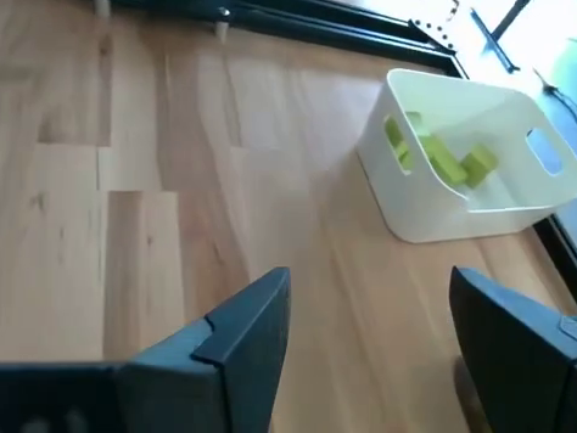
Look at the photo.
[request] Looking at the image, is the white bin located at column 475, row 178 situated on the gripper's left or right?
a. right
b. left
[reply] a
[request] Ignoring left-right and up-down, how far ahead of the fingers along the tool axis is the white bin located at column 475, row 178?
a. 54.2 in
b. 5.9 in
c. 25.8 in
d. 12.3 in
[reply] d
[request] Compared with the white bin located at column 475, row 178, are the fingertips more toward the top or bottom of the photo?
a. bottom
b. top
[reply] a
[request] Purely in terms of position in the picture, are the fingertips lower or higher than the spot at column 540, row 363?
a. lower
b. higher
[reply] b
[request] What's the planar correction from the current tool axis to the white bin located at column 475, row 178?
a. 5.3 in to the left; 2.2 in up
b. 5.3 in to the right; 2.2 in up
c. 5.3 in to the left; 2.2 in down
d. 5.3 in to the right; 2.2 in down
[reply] d
